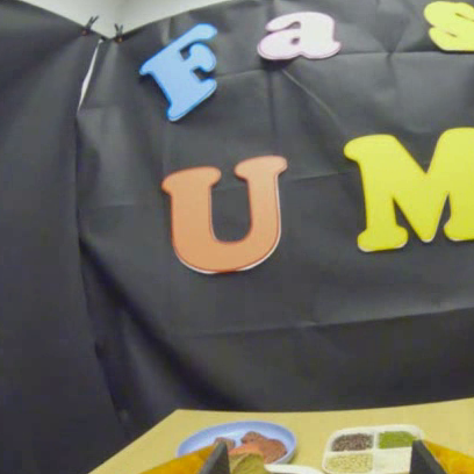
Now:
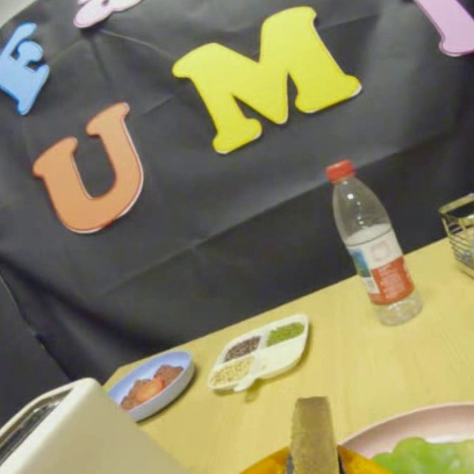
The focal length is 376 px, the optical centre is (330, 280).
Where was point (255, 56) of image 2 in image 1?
[424, 165]
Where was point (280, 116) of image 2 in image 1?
[427, 235]
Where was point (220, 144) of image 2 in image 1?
[364, 240]
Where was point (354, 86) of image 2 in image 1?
out of view
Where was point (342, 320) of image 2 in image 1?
[450, 439]
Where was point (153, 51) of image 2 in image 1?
[329, 118]
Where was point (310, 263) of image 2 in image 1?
[405, 377]
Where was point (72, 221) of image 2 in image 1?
[186, 253]
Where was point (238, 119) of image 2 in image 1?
[390, 223]
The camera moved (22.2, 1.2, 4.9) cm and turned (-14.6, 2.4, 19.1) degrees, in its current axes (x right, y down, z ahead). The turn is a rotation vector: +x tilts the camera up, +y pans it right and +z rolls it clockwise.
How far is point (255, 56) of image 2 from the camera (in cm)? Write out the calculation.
Match in image 1: (424, 165)
Lens distortion: too large to triangulate
Depth by eye: about 69.7 cm
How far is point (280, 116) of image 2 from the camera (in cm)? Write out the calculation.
Match in image 1: (427, 235)
Lens distortion: too large to triangulate
Depth by eye: about 75.0 cm
